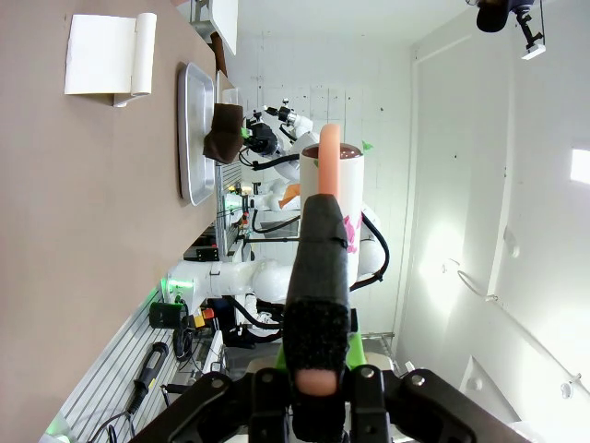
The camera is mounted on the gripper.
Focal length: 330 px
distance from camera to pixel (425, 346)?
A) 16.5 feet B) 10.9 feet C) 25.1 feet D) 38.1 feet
B
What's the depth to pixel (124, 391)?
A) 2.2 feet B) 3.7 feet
A
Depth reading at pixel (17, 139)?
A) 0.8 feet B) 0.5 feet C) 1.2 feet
A
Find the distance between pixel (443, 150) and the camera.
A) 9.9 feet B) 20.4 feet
A
